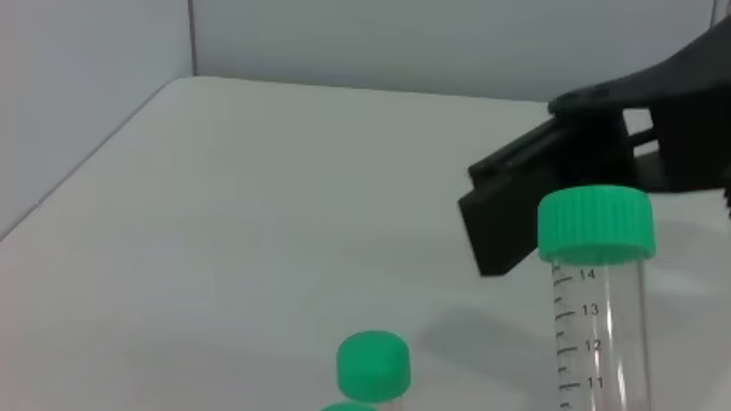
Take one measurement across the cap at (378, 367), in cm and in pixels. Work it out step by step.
Physical size ≈ 2.0 cm
Endpoints: (338, 367), (409, 367)
Apparent size = 409 − 338 = 71 px
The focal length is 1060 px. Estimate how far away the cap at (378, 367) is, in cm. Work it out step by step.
Distance from the camera = focal length × physical size ÷ apparent size = 1060 × 2.0 ÷ 71 = 29.9 cm
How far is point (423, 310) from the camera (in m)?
0.52
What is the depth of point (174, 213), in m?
0.61
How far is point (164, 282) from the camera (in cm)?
54.1
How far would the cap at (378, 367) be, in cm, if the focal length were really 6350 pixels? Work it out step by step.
Distance from the camera = focal length × physical size ÷ apparent size = 6350 × 2.0 ÷ 71 = 178.9 cm
